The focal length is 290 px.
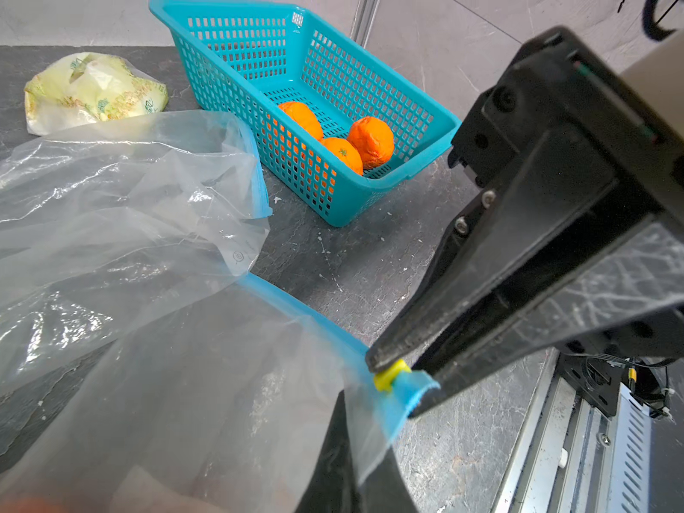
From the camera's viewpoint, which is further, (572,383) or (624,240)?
(572,383)

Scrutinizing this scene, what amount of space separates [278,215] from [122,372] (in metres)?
0.197

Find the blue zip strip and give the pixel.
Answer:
(303, 310)

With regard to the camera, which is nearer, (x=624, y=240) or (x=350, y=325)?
(x=624, y=240)

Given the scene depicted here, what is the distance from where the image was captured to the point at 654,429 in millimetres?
329

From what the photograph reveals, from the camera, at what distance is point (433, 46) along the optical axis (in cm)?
69.2

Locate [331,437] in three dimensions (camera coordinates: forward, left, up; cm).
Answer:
(7.5, 0.2, -4.3)

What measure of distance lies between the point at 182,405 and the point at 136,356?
0.166 ft

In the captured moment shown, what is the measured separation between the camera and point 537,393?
315 mm

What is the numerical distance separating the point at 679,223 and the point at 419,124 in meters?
0.428

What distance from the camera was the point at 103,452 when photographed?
19.1 centimetres

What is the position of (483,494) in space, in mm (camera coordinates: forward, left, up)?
(245, -121, -190)

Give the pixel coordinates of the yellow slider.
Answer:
(390, 375)

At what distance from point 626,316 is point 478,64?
764mm

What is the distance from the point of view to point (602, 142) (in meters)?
0.069

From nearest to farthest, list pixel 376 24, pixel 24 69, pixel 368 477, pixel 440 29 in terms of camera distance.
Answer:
pixel 368 477 < pixel 24 69 < pixel 440 29 < pixel 376 24

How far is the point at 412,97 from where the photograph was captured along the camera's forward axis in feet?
1.431

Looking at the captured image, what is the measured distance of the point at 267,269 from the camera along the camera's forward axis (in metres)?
0.302

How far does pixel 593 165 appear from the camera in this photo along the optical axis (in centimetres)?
7.0
